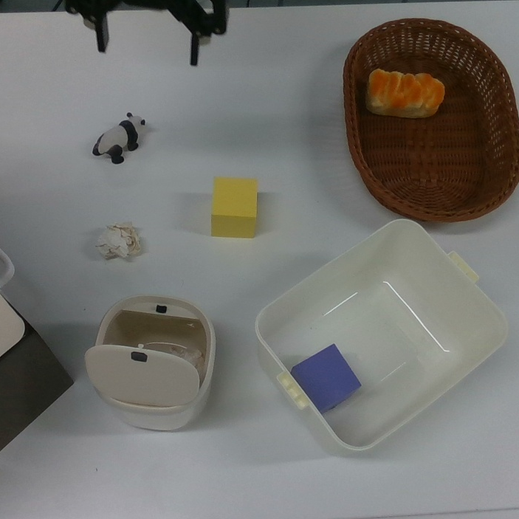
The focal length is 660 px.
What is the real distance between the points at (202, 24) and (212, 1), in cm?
3.3
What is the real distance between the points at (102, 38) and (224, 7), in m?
0.124
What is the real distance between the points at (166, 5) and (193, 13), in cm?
4.0
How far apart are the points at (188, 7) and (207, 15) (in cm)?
2.3
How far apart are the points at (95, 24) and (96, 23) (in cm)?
0.1
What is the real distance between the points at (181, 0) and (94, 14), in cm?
8.3
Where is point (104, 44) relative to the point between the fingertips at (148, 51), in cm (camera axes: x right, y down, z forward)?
-4.4, -0.5, -0.5
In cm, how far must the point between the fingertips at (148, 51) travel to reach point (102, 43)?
4.6
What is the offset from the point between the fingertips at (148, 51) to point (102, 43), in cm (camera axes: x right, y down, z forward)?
-4.4, -0.3, -1.5
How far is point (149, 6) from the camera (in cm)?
60.4
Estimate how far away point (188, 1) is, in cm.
60.9
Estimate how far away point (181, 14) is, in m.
0.599
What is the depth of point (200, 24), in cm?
61.6
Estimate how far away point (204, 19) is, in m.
0.620
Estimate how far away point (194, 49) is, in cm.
63.9
